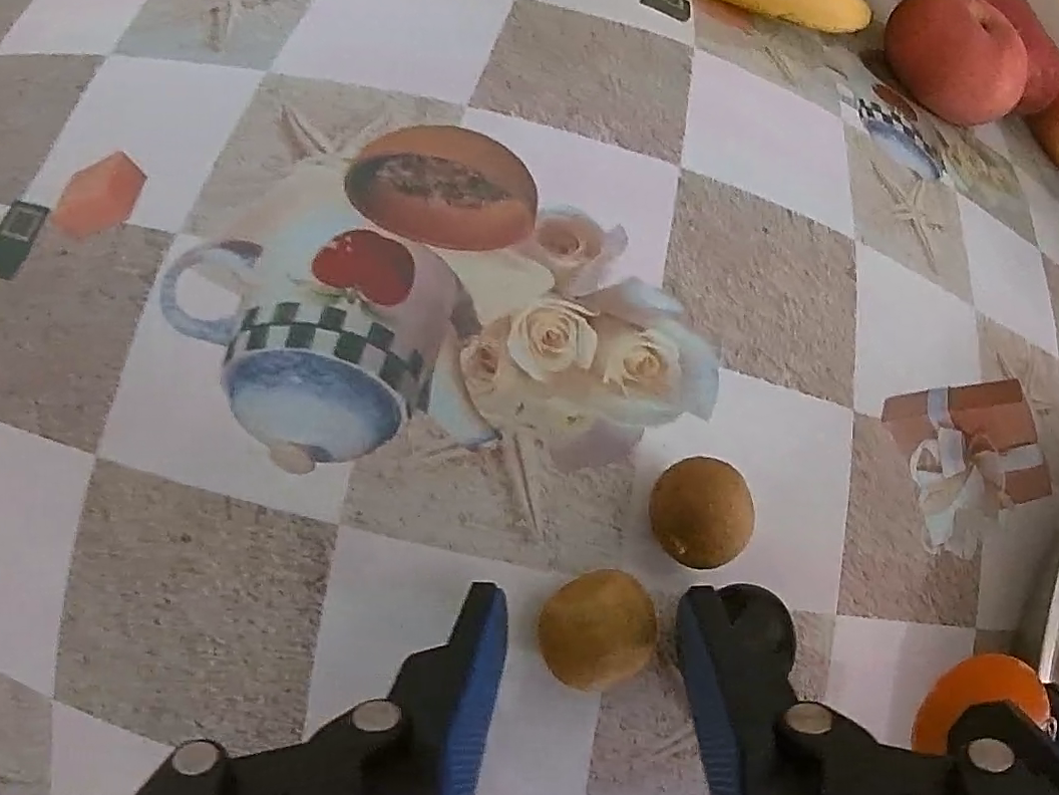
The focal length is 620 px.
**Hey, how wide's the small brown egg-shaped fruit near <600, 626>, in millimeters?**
About 26 millimeters.

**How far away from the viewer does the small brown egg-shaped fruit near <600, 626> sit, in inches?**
About 4.8 inches.

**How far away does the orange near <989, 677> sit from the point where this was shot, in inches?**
About 4.3 inches.

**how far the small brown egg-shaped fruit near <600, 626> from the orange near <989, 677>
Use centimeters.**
About 8.9 centimeters.

